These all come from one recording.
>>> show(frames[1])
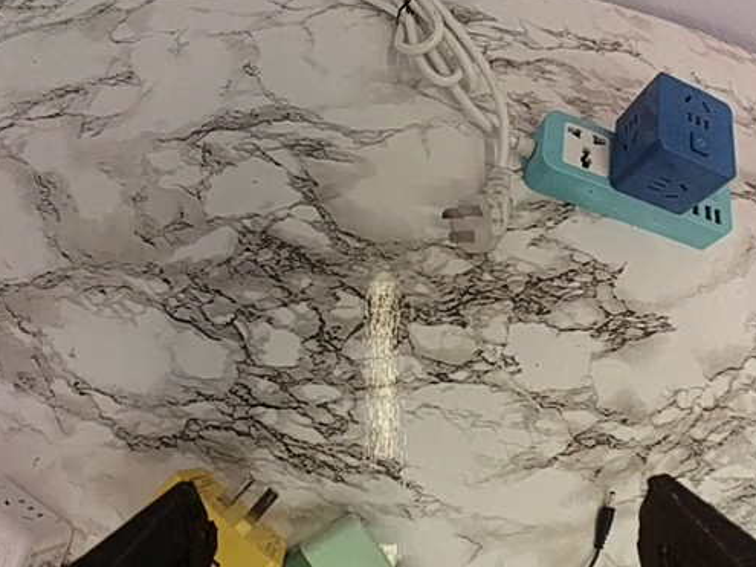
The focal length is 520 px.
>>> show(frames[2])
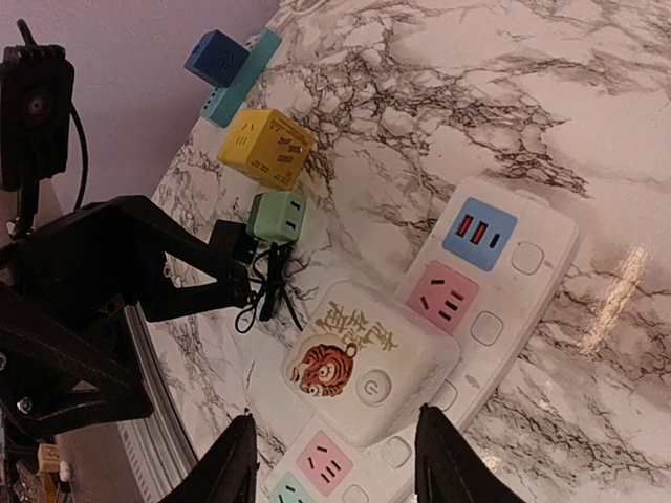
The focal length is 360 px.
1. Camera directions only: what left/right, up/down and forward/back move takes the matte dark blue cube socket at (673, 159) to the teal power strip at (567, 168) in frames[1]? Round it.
Left: 5 cm, down: 0 cm, forward: 4 cm.
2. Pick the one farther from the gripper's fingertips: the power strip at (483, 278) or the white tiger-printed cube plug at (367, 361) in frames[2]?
The power strip.
